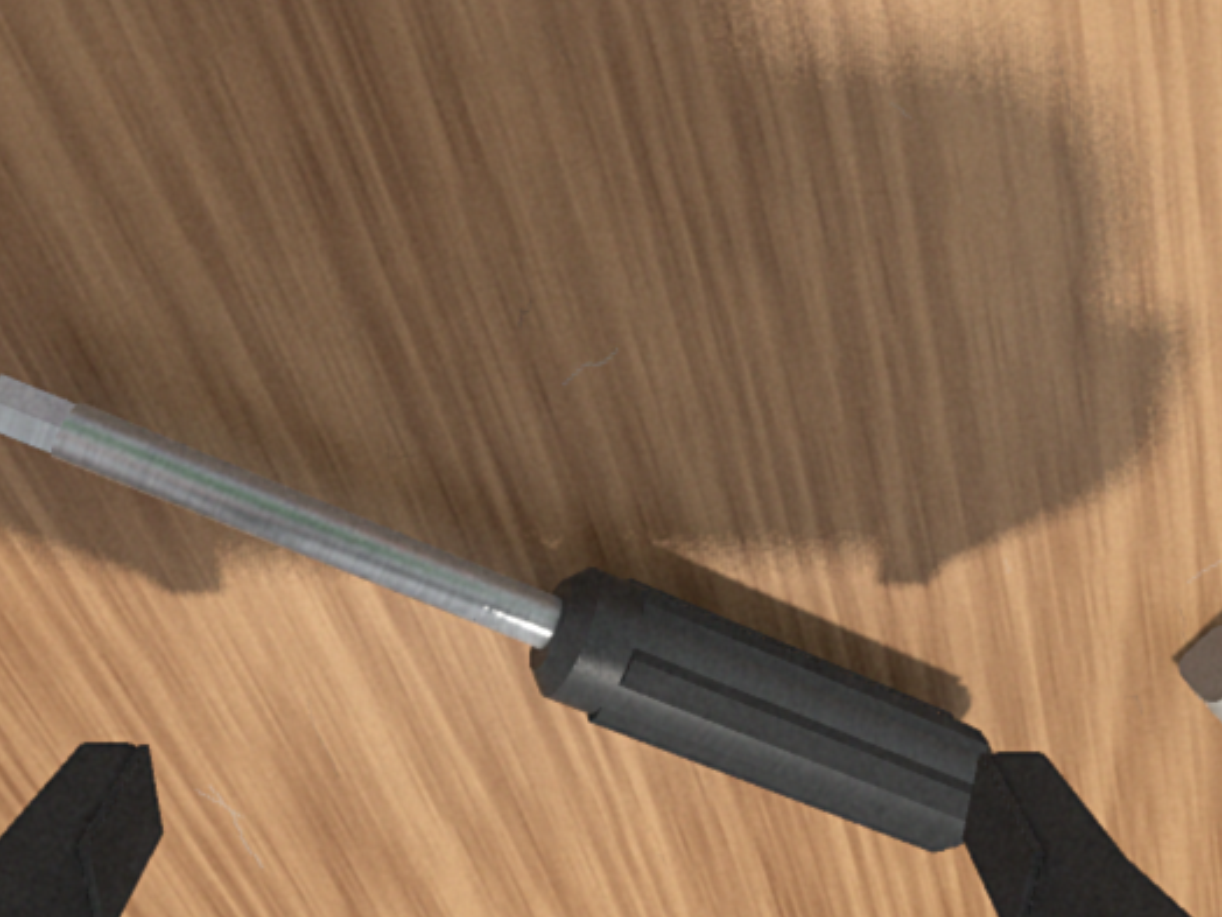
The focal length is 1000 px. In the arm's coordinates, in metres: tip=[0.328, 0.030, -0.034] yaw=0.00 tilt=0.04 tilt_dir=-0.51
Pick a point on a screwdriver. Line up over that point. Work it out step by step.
Screwdriver: pixel (581, 638)
Where the gripper would land: (564, 679)
Offset right in the image ≈ 0.002 m
Offset up in the image ≈ 0.006 m
Image right, in the arm's axes = (cos(yaw), sin(yaw)) = (cos(0.00), sin(0.00)) = (1.000, 0.000)
Image up, in the arm's axes = (-sin(yaw), cos(yaw)) = (0.000, 1.000)
Move = offset right × image right + offset up × image up = 0.002 × (1.000, 0.000) + 0.006 × (0.000, 1.000) = (0.002, 0.006) m
New position = tip + move = (0.328, 0.030) + (0.002, 0.006) = (0.330, 0.036) m
Distance to move = √(0.002² + 0.006²) = 0.006 m
Lined up to begin with (within 0.02 m)? 0.006 < 0.02, so yes
